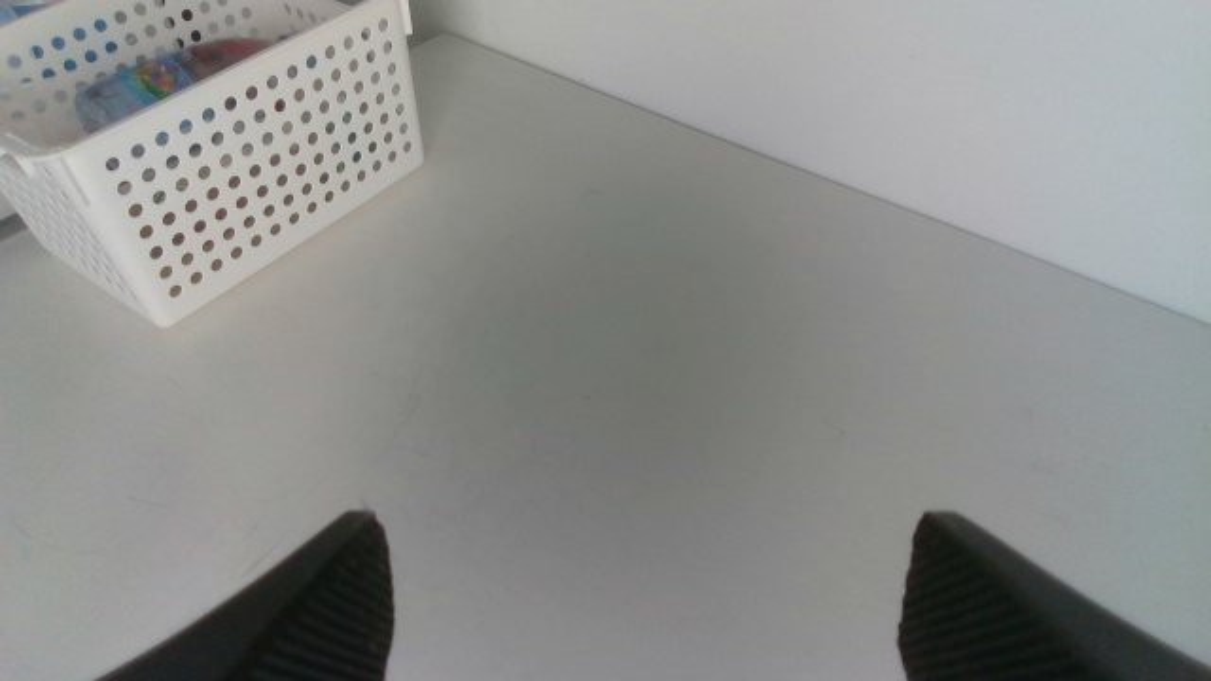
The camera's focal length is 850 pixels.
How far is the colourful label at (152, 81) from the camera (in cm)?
54.1
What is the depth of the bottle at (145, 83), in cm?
58.6
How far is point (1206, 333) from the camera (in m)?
0.517
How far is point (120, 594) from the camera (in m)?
0.415
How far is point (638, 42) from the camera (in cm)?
68.5
